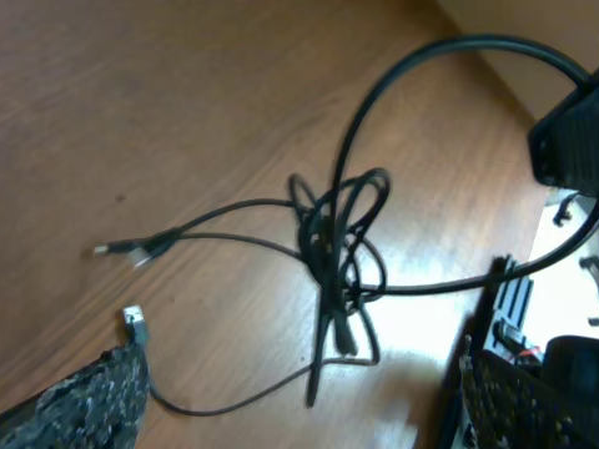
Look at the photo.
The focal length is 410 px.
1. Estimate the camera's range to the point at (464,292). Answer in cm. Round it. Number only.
52
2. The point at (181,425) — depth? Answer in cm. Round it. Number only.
32
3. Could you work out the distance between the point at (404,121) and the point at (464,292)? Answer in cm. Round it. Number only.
25
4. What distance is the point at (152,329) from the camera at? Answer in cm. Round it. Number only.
33
